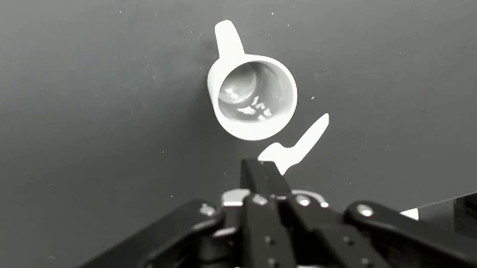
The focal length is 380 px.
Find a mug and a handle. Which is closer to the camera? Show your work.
Mug: pixel (251, 85), depth: about 49.7 cm
Handle: pixel (229, 42), depth: about 38.8 cm
Comparison: 38.8 < 49.7
Closer: handle
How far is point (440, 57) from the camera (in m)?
0.51
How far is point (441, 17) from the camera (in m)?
0.50
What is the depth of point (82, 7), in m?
0.46
